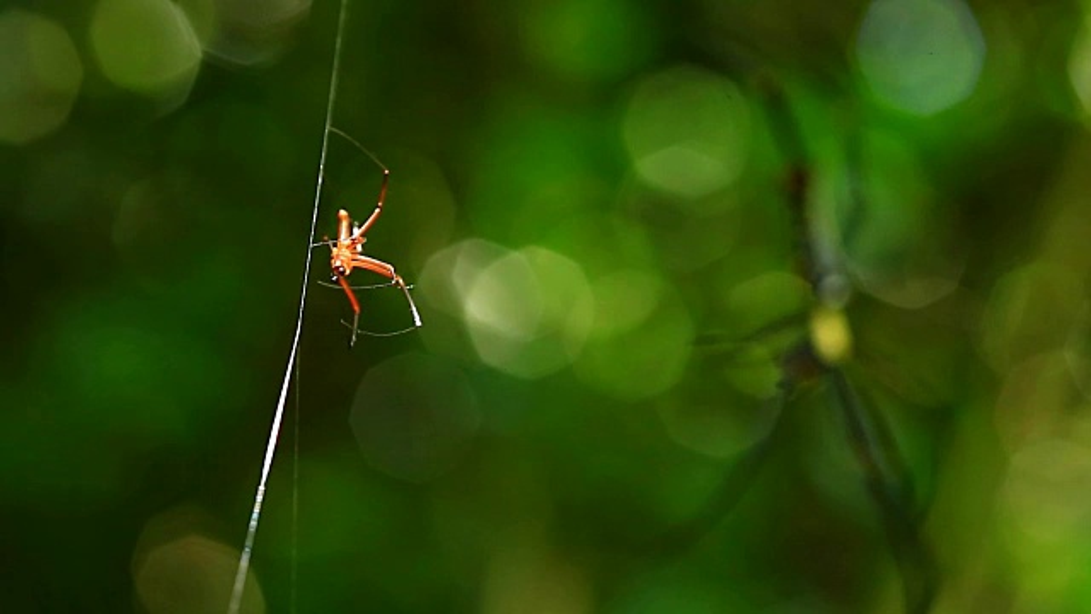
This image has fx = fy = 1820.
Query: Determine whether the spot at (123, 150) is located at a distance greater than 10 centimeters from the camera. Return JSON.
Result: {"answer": true}
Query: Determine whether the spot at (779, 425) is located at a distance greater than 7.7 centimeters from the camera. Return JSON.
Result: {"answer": true}
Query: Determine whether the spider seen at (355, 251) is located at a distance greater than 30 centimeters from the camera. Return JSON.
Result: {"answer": false}
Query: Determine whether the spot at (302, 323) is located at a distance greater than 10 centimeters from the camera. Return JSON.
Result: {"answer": true}
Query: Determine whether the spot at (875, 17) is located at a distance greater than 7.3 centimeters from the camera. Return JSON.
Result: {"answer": true}
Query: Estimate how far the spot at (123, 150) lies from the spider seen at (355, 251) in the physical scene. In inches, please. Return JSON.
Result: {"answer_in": 1.2}
